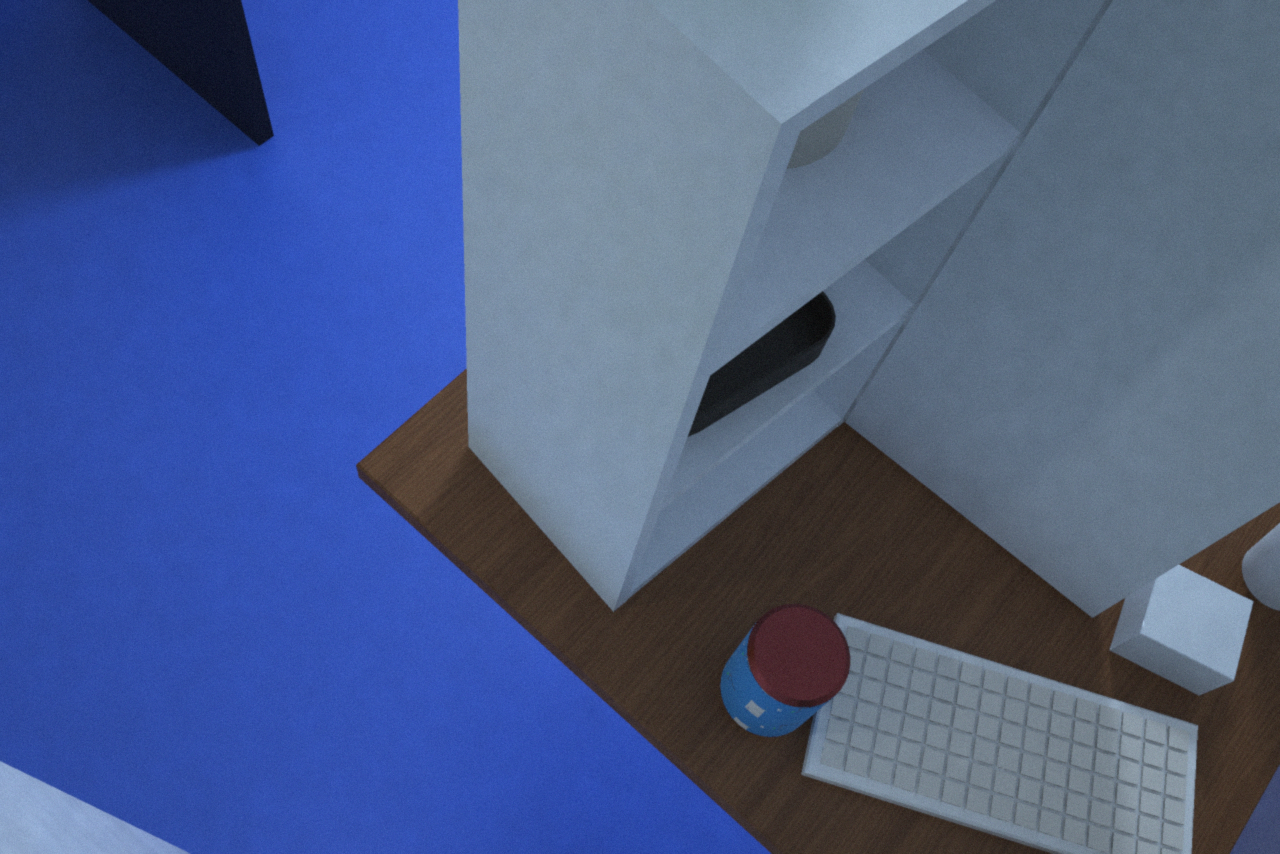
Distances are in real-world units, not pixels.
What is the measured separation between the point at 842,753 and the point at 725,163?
0.565m

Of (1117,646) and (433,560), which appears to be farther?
(433,560)

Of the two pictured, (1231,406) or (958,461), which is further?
(958,461)

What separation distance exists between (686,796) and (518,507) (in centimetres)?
97.8

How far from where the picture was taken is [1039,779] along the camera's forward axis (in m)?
0.881

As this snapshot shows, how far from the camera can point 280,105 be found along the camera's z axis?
2250mm

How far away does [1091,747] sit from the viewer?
900mm

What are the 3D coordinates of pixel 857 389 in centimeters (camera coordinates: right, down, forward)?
(18.0, -3.1, 95.6)

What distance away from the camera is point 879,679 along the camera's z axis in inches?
35.45

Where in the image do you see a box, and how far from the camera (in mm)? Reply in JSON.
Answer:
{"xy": [1184, 630], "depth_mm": 914}

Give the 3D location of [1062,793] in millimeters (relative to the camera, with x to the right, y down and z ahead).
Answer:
(322, 279, 878)

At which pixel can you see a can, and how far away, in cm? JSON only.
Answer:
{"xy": [785, 670], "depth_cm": 79.8}

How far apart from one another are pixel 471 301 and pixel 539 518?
9.20 inches

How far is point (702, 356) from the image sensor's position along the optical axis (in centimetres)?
55.1

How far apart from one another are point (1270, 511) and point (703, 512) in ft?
1.703

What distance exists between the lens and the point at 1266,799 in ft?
3.405

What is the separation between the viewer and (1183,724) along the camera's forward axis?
91.8cm

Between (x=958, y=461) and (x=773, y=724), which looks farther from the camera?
(x=958, y=461)

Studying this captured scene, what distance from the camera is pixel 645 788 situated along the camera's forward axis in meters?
1.765
